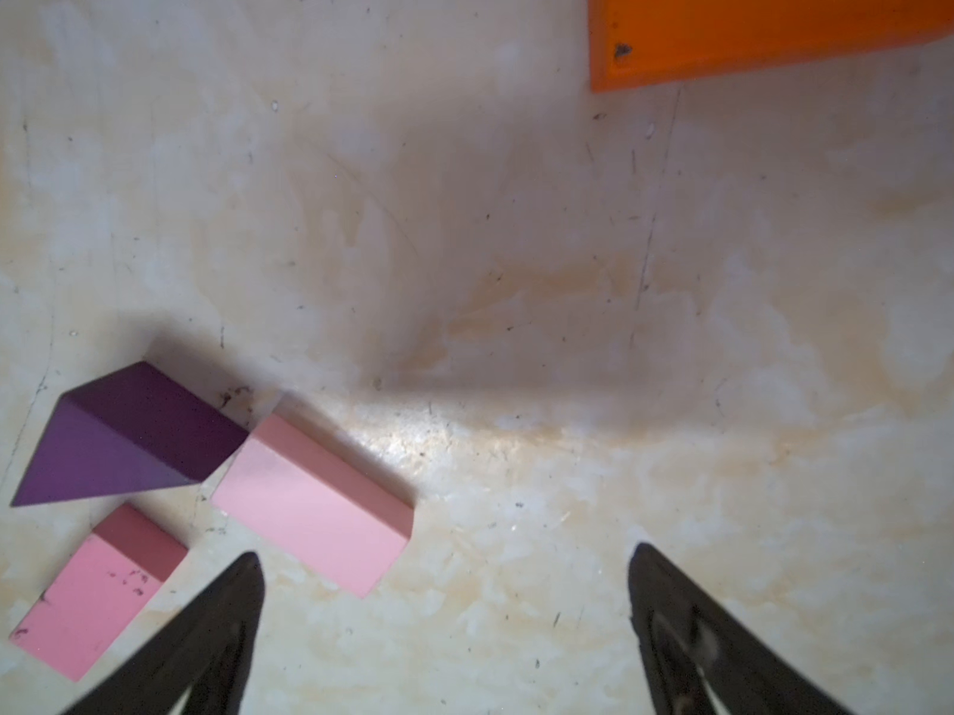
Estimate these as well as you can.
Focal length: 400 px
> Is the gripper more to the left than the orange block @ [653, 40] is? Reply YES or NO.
YES.
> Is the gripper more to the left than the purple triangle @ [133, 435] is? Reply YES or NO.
NO.
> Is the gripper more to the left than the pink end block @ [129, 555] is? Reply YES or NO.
NO.
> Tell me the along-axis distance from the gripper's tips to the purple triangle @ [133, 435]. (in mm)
Roughly 28 mm.
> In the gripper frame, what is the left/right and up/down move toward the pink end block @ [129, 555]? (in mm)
106 mm left, 31 mm down.
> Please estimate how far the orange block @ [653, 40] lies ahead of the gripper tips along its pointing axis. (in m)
Roughly 0.06 m.
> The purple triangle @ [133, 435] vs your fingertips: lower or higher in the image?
Higher.
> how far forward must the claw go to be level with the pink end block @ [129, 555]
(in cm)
Roughly 3 cm.
